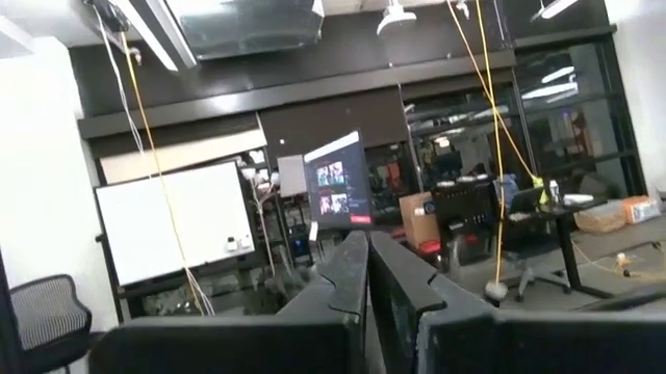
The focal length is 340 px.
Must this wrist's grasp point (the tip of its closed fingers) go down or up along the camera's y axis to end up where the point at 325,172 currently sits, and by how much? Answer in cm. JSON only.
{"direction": "up", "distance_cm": 7.3}

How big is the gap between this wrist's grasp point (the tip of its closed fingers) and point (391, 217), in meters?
3.640

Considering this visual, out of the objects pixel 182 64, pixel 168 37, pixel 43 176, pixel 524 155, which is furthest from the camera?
pixel 524 155

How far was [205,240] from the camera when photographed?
3176 mm

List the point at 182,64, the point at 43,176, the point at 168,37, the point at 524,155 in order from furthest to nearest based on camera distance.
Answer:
the point at 524,155 → the point at 43,176 → the point at 182,64 → the point at 168,37

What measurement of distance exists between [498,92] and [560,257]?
6.845 feet

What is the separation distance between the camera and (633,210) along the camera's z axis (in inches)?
171.75

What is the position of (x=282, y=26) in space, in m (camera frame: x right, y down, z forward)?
(-0.518, -1.458, 3.053)

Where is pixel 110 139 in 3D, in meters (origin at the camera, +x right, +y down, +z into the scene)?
(-2.298, -0.474, 3.362)

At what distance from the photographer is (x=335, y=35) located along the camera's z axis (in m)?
3.794

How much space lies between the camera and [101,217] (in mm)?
2990

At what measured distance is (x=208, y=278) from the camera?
3.363m

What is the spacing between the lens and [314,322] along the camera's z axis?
0.036m

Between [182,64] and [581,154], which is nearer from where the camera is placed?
[182,64]

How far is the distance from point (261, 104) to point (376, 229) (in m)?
2.956

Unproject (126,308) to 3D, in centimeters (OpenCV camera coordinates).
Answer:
(-199.1, 113.4, 312.5)

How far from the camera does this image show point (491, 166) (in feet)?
13.476

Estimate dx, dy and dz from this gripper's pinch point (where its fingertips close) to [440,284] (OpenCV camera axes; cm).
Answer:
(1.0, 0.2, -4.0)

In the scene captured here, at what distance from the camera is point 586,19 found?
4383mm

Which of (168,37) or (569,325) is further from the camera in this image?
(168,37)

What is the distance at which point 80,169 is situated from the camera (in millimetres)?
3116

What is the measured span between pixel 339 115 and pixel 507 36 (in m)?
2.377

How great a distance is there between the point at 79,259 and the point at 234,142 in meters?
1.785

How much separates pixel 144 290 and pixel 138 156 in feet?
4.383

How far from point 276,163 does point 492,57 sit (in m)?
2.938

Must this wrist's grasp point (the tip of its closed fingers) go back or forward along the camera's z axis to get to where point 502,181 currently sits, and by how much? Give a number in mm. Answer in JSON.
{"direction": "forward", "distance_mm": 2370}

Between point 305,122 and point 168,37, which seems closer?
point 168,37
